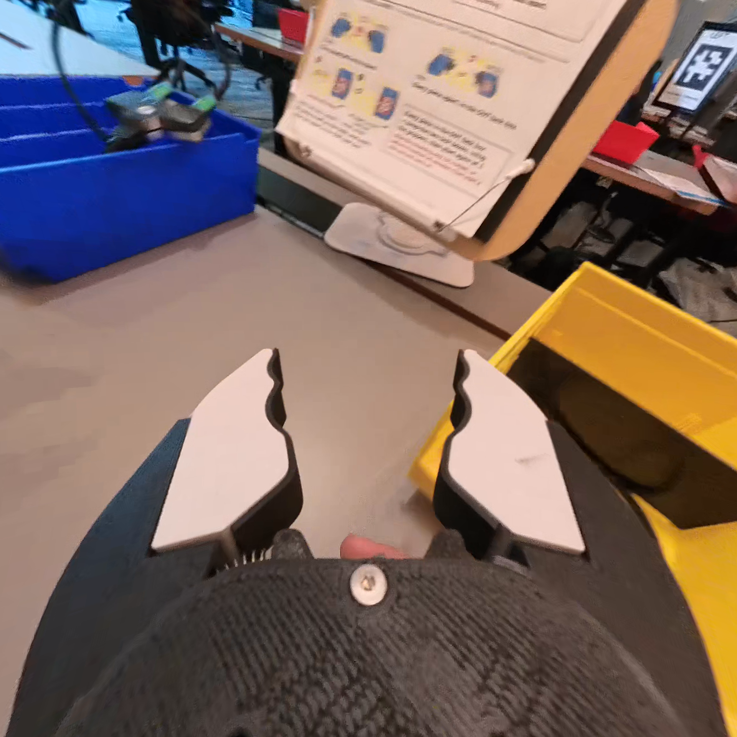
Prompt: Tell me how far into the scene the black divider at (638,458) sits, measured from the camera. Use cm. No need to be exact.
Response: 25 centimetres

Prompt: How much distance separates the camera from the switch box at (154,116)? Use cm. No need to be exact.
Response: 30 centimetres

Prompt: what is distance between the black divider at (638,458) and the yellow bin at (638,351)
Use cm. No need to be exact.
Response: 14 centimetres

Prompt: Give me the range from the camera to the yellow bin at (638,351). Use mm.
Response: 331 millimetres

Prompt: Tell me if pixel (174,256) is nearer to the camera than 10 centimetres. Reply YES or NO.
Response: NO

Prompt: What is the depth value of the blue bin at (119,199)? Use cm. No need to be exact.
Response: 30 centimetres

